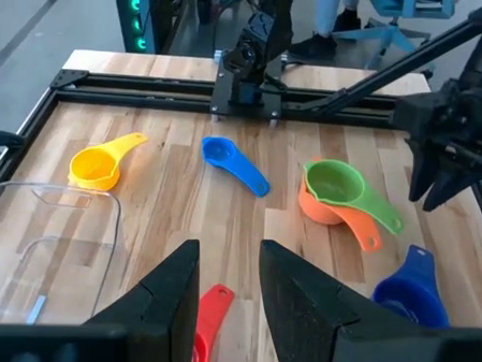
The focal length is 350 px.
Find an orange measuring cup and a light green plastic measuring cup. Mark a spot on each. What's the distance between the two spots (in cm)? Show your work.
Orange measuring cup: pixel (330, 215), depth ≈ 47.5 cm
Light green plastic measuring cup: pixel (336, 184), depth ≈ 50.1 cm
Difference across the image ≈ 4.8 cm
Depth difference = 50.1 − 47.5 = 2.6 cm
Straight-line distance = √(difference across the image² + depth difference²) = √(4.8² + 2.6²) = 5.5 cm
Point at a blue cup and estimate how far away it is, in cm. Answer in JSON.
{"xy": [406, 293], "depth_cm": 40.2}
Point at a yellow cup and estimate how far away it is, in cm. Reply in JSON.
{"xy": [96, 173], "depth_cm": 54.1}
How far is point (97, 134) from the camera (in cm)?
62.7
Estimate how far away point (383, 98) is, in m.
0.656
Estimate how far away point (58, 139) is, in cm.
62.1
